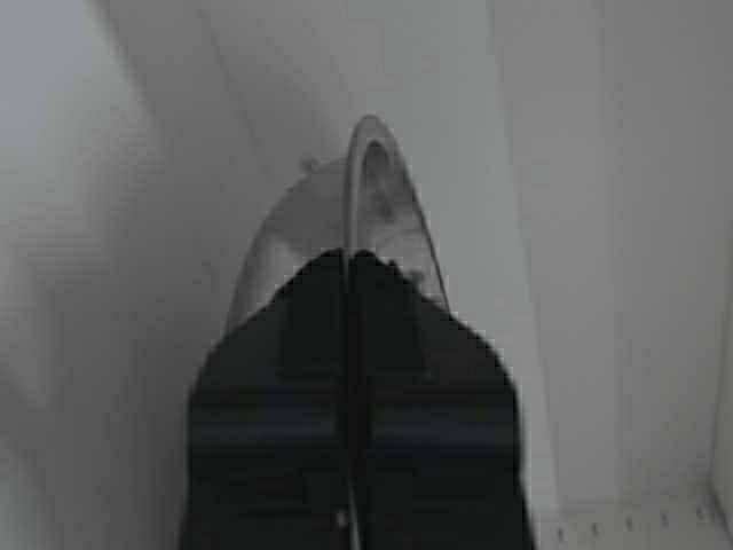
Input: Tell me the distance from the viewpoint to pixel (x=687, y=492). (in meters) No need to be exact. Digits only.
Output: 0.63
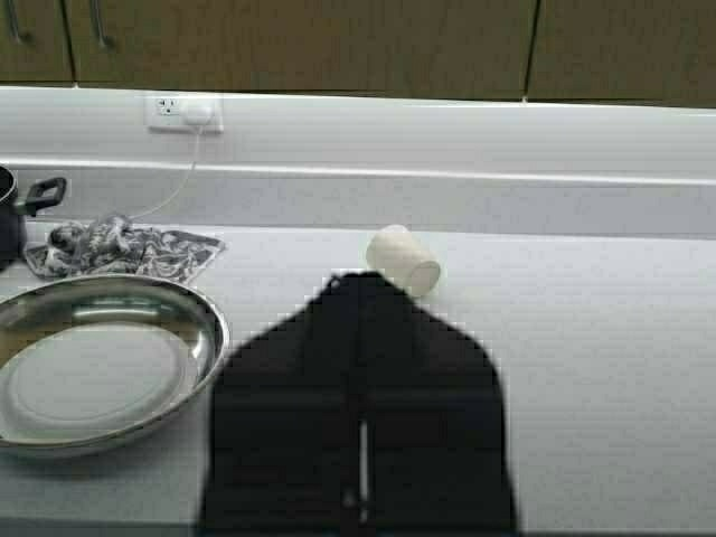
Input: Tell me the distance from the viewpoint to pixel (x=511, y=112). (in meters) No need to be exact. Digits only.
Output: 0.97
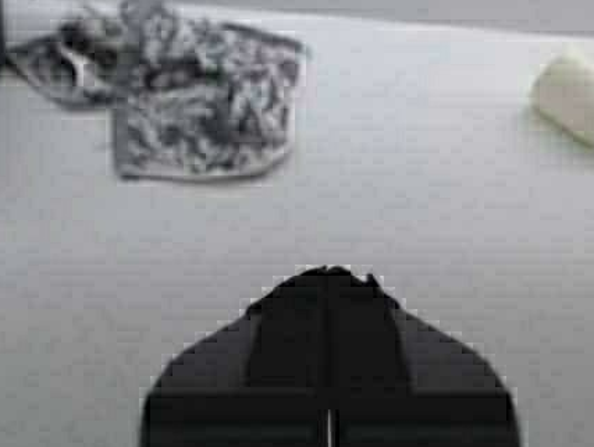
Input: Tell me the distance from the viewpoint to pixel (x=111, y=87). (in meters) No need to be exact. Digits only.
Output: 0.76
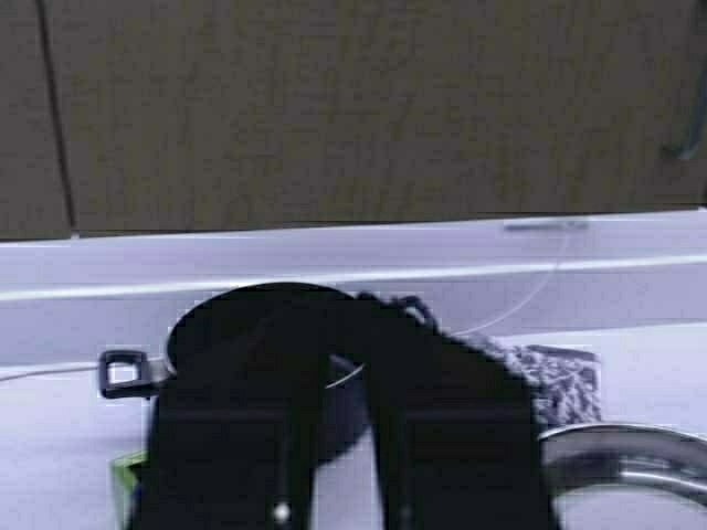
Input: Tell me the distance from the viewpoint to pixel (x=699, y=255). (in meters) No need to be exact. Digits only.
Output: 0.89
